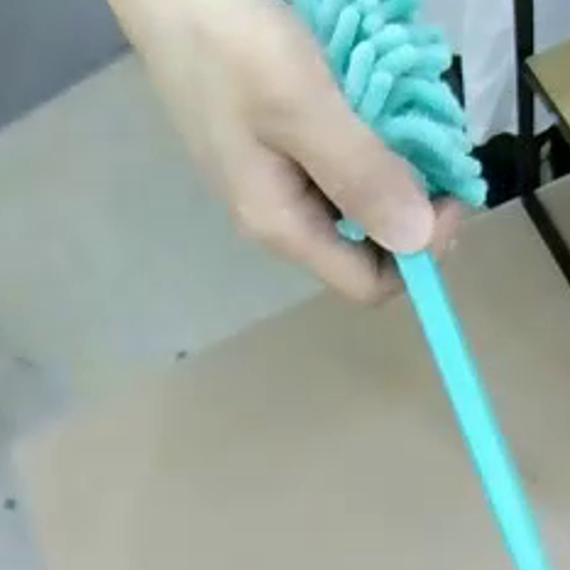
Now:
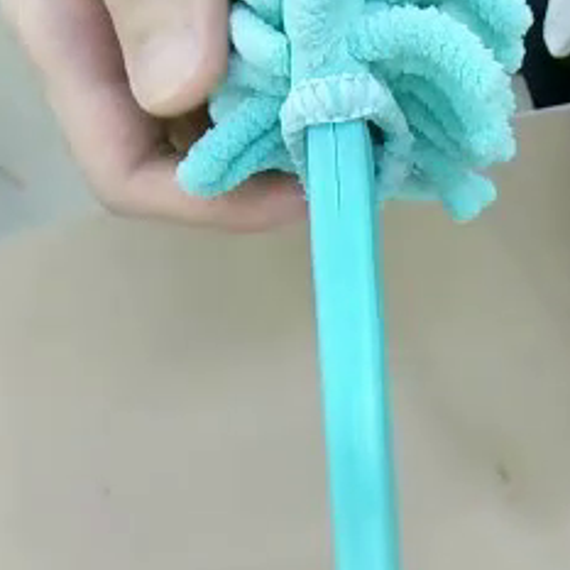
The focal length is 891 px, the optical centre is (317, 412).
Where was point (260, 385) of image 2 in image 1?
[339, 457]
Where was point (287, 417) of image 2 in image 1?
[365, 476]
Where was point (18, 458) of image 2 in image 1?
[160, 558]
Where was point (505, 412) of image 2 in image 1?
[524, 432]
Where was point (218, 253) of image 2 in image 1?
[283, 367]
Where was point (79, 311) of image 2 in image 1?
[184, 435]
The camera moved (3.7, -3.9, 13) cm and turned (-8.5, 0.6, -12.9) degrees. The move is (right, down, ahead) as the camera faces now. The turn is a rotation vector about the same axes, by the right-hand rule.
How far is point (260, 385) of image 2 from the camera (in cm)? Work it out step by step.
Match in image 1: (339, 457)
Lens distortion: small
Without the rotation = (339, 457) rotated by (8.5, -0.6, 12.9) degrees = (334, 328)
Disparity in x = 334 − 260 = 74 px
Pixels from centre = 334 − 317 = 17 px
Depth = (focal length × move right − pixels from centre × move ahead) ÷ disparity = (891 × 3.7 − 17 × 13) ÷ 74 = (3296.7 − 221) ÷ 74 = 3075.7 ÷ 74 = 41.6 cm
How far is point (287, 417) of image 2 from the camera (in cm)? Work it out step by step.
Match in image 1: (365, 476)
Lens distortion: small
Without the rotation = (365, 476) rotated by (8.5, -0.6, 12.9) degrees = (355, 353)
Disparity in x = 355 − 287 = 68 px
Pixels from centre = 355 − 317 = 38 px
Depth = (focal length × move right − pixels from centre × move ahead) ÷ disparity = (891 × 3.7 − 38 × 13) ÷ 68 = (3296.7 − 494) ÷ 68 = 2802.7 ÷ 68 = 41.2 cm
